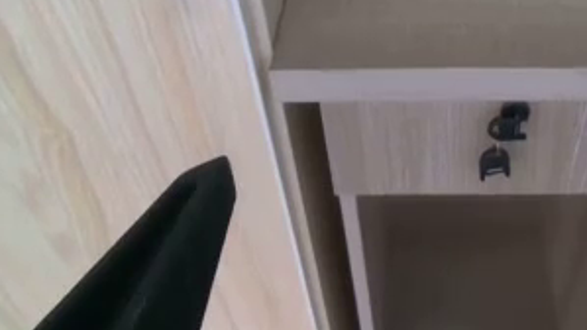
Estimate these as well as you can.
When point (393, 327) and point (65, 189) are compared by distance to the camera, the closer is point (65, 189).
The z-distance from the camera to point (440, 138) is 505 mm.
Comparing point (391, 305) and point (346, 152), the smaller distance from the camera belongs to point (346, 152).
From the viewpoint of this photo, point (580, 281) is 781 mm away.
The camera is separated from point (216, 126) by 508 mm.
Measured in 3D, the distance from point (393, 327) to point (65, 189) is 548 mm.
